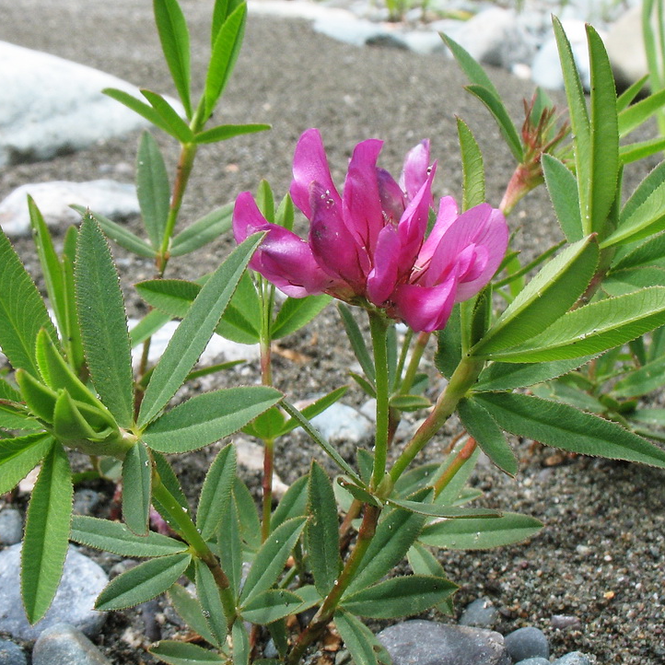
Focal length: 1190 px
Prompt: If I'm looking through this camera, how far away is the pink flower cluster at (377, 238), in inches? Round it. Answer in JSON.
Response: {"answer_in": 8}

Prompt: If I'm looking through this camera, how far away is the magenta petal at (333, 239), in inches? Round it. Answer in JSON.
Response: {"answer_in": 8}

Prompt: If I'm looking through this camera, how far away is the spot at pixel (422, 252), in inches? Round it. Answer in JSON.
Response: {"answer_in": 8}

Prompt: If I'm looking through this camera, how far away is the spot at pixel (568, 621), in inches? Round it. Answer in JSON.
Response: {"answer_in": 11}

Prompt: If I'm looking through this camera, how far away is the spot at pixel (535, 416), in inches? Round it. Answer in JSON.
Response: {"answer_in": 8}

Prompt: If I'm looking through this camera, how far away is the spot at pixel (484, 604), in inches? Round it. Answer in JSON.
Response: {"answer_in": 12}

